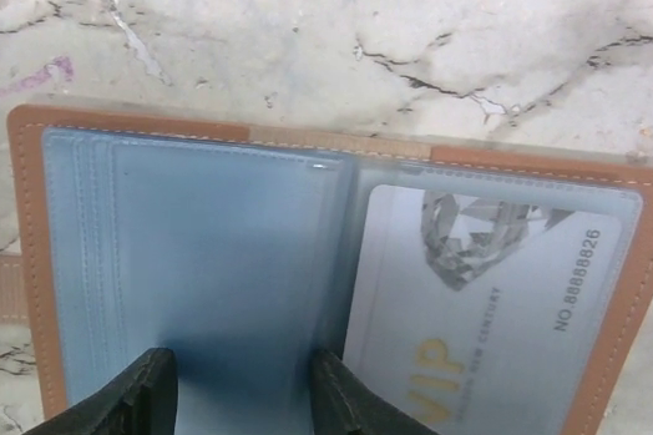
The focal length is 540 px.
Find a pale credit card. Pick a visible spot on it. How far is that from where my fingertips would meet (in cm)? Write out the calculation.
Where the fingertips would meet: at (242, 361), depth ≈ 14.9 cm
Pale credit card: at (487, 271), depth ≈ 13.1 cm
Ahead = object depth - fingertip depth = 13.1 - 14.9 = -1.8 cm
Right of the fingertips ≈ 6.0 cm
Down from the fingertips ≈ -2.4 cm
Total distance = √(ahead² + right² + down²) = √((-1.8)² + 6.0² + (-2.4)²) = 6.7 cm
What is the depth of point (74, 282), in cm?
14.5
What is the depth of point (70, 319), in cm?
15.0
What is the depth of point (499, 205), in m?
0.124
